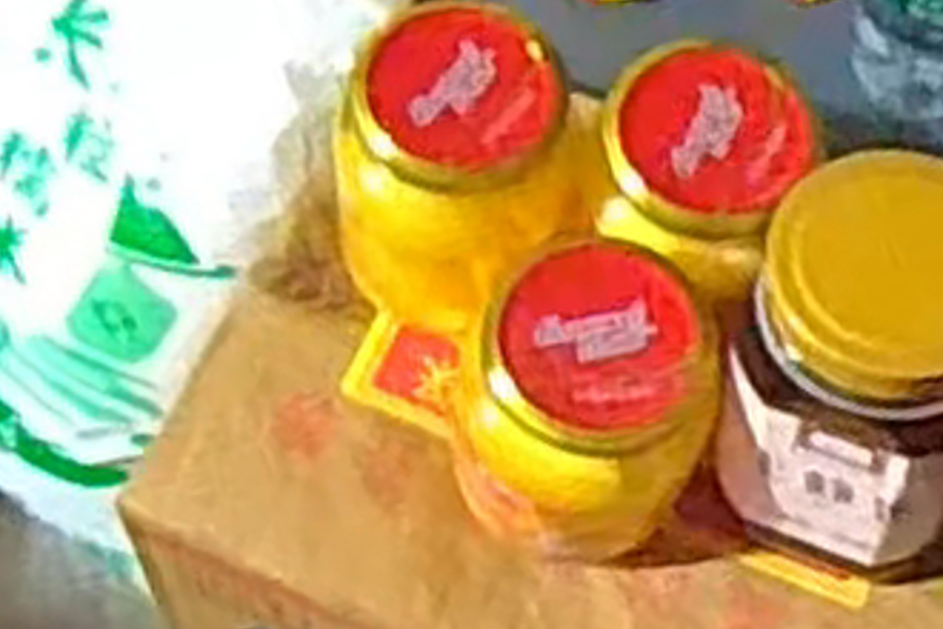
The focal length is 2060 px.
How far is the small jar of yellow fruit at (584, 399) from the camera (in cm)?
68.2
